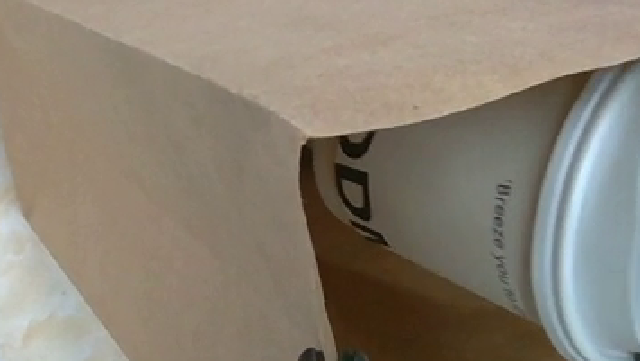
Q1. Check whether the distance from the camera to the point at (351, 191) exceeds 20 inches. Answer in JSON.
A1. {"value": false}

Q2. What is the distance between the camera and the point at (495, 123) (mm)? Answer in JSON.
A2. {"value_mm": 188}

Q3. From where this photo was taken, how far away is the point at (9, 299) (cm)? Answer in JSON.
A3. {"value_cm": 37.1}

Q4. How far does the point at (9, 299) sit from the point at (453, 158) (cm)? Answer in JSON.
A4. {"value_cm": 25.7}

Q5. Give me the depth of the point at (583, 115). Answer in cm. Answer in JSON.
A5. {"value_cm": 16.7}

